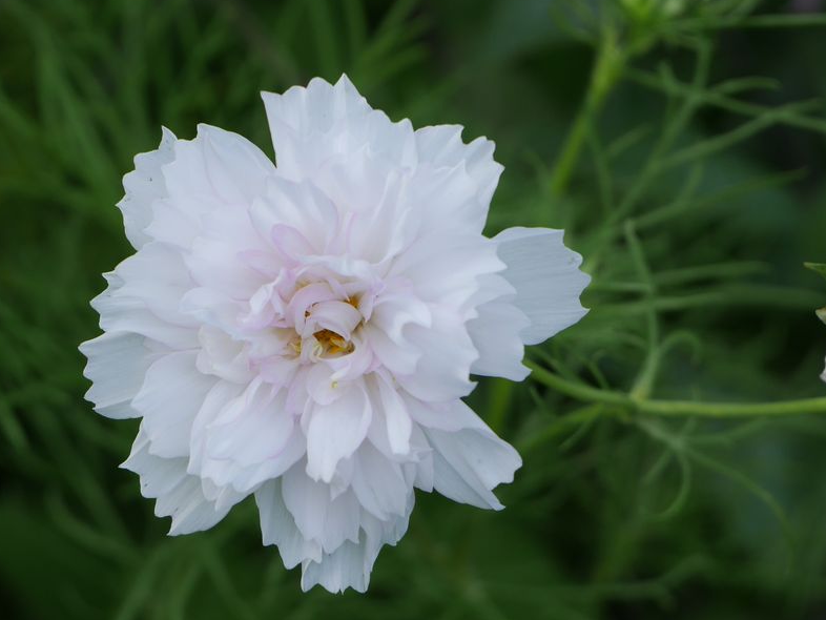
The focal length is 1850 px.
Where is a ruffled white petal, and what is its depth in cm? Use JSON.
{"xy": [145, 189], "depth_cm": 24.8}
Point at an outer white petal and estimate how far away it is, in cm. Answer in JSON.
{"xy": [337, 140], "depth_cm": 24.3}
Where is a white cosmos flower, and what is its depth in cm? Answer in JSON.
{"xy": [318, 327], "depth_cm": 24.5}
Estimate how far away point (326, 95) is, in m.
0.247
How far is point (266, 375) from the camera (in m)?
0.241
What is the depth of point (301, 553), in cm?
24.3
